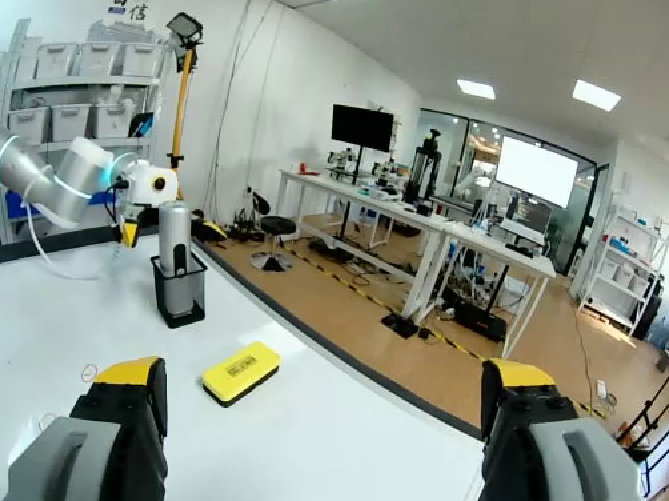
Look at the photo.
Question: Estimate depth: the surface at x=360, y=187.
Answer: 2406 millimetres

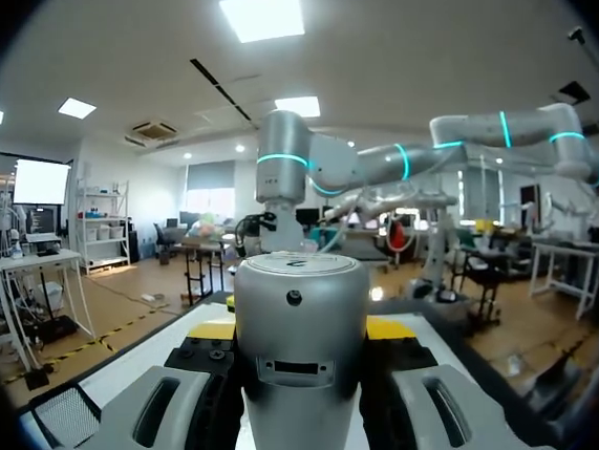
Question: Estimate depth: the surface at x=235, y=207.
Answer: 5086 millimetres

